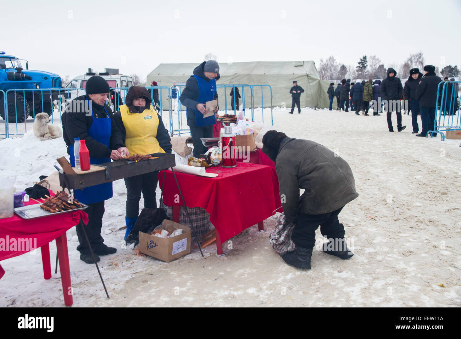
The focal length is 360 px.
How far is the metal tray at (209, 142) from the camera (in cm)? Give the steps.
Opposite edges: (201, 140), (219, 139)
Actual size ≈ 26.0 cm
Size in pixels = √((219 − 201)² + (140 − 139)²) = 18 px
Depth = focal length × actual size / size in pixels = 360 × 26.0 / 18 = 520.0 cm
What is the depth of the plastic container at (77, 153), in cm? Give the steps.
Opposite edges: (76, 137), (76, 168)
Actual size ≈ 27.8 cm
Size in pixels = 168 − 137 = 31 px
Depth = focal length × actual size / size in pixels = 360 × 27.8 / 31 = 322.8 cm
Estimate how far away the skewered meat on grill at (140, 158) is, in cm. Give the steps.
Opposite edges: (123, 158), (157, 157)
Actual size ≈ 32.9 cm
Size in pixels = √((157 − 123)² + (158 − 157)²) = 34 px
Depth = focal length × actual size / size in pixels = 360 × 32.9 / 34 = 348.4 cm
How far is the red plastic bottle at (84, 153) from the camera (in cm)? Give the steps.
Opposite edges: (82, 139), (85, 170)
Actual size ≈ 25.7 cm
Size in pixels = √((85 − 82)² + (170 − 139)²) = 31 px
Depth = focal length × actual size / size in pixels = 360 × 25.7 / 31 = 298.5 cm
